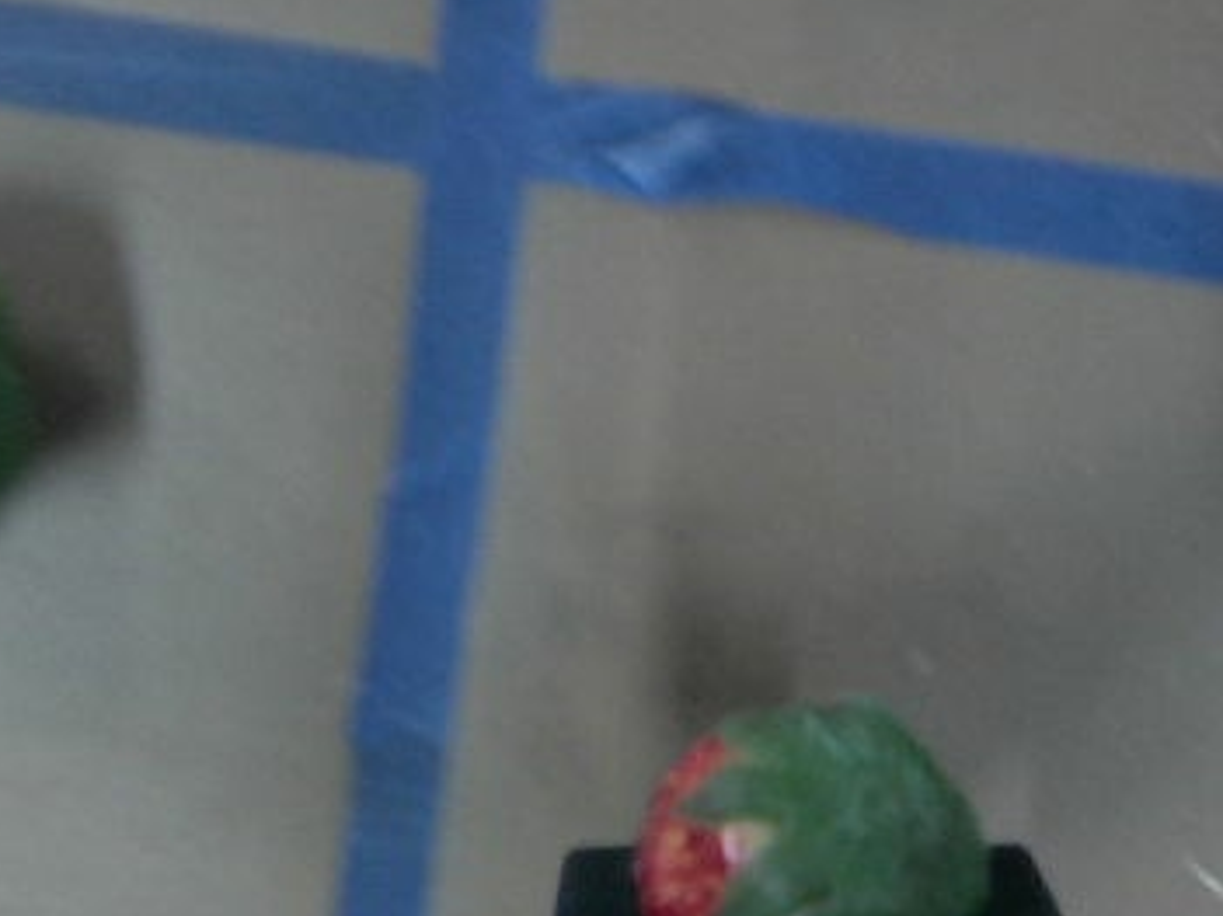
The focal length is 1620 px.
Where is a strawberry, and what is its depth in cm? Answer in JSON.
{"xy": [813, 858], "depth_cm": 13.5}
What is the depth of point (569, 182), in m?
0.173
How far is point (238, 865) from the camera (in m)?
0.183
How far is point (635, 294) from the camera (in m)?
0.174
